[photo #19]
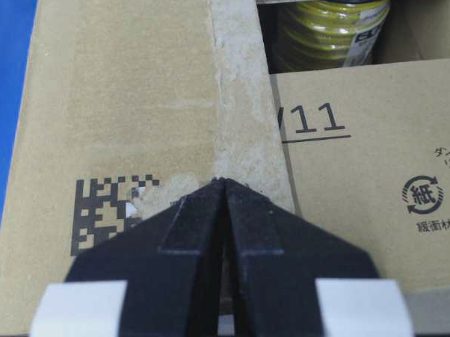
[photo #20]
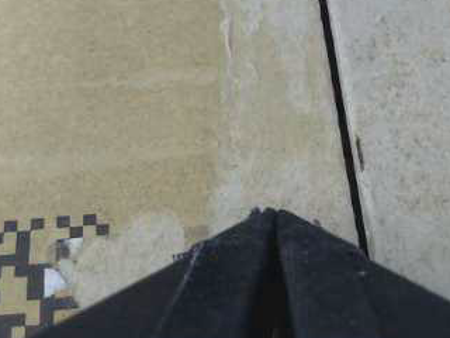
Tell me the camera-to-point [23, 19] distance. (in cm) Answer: 16.2
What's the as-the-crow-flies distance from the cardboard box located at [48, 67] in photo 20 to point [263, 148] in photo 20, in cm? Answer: 4.0
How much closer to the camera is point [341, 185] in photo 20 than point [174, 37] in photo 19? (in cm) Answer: 2.8
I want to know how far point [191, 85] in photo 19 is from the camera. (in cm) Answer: 15.6
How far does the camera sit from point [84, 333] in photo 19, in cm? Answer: 6.8
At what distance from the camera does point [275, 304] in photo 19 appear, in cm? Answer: 7.1
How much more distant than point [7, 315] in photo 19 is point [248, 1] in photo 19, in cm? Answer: 5.4
